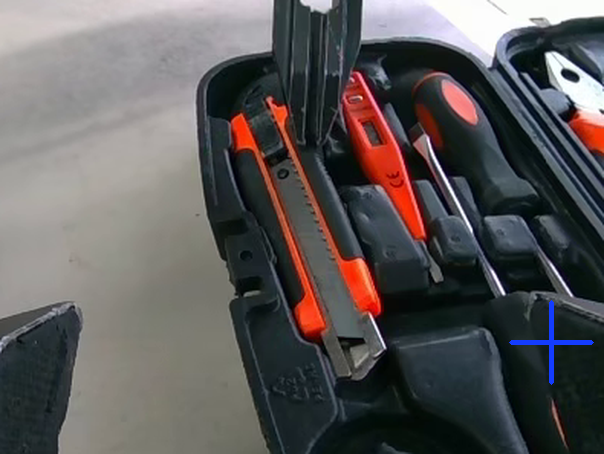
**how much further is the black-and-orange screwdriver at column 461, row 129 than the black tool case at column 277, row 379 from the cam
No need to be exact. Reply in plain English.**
Depth-wise, the black-and-orange screwdriver at column 461, row 129 exceeds the black tool case at column 277, row 379 by 0.08 m.

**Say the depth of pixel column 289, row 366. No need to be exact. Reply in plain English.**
The distance between the lens and pixel column 289, row 366 is 0.18 m.

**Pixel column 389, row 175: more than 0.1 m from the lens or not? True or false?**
True

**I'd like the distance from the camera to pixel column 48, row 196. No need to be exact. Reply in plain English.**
Measured from the camera, pixel column 48, row 196 is 0.25 m away.

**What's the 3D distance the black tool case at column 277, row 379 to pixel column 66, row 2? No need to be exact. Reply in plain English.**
distance from the black tool case at column 277, row 379 to pixel column 66, row 2 is roughly 0.28 m

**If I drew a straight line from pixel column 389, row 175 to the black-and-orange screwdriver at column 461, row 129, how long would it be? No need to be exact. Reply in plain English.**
As the crow flies, pixel column 389, row 175 to the black-and-orange screwdriver at column 461, row 129 is 0.04 m.

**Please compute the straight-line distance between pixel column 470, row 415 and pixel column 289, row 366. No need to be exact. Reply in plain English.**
The real-world distance between pixel column 470, row 415 and pixel column 289, row 366 is approximately 0.05 m.

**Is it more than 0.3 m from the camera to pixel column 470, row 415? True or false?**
False

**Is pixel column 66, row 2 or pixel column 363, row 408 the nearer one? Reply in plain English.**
In the comparison between pixel column 66, row 2 and pixel column 363, row 408, the closer to the camera is pixel column 363, row 408.

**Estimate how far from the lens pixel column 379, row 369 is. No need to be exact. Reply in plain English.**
The distance between the lens and pixel column 379, row 369 is 0.19 m.

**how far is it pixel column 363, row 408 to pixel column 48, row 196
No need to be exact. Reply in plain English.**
Straight-line distance, pixel column 363, row 408 to pixel column 48, row 196: 0.16 m.

